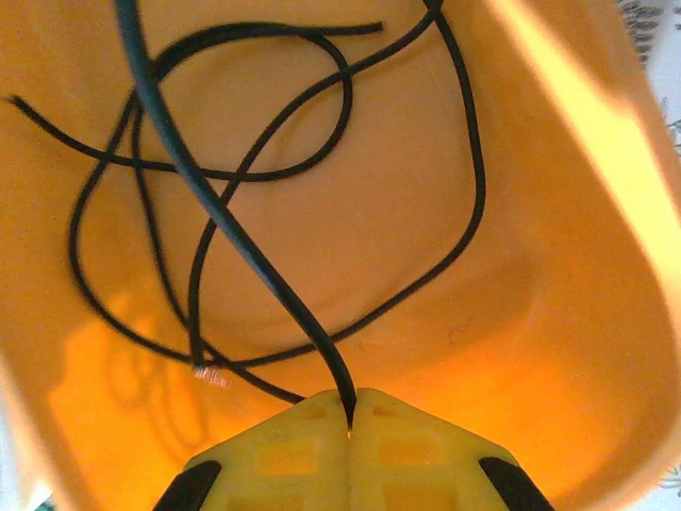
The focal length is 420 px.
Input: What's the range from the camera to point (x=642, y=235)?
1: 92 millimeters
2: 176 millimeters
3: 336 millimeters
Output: 1
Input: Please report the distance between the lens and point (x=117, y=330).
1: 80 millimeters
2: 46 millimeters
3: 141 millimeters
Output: 3
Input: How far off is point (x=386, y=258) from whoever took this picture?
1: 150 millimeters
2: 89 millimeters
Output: 1
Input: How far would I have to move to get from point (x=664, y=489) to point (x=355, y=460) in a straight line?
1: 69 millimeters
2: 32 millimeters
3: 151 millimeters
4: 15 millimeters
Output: 3
